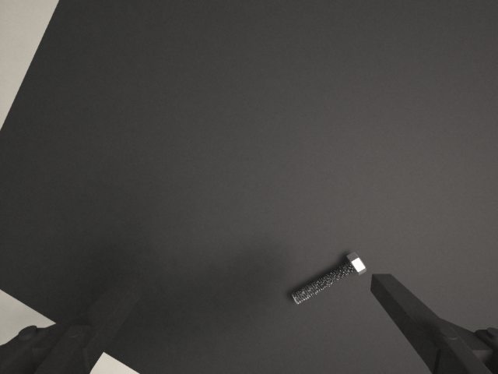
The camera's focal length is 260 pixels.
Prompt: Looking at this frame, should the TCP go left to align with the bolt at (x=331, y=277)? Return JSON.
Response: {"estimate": false}

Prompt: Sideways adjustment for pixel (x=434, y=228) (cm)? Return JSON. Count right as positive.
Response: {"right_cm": 15.1}

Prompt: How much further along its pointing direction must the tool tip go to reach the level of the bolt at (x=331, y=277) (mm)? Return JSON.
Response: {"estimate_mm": 85}

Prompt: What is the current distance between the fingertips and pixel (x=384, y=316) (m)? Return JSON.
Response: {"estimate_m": 0.155}

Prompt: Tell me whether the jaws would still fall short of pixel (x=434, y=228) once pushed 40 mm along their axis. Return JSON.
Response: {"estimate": true}

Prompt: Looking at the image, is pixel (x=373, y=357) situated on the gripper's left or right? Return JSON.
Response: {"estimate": "right"}

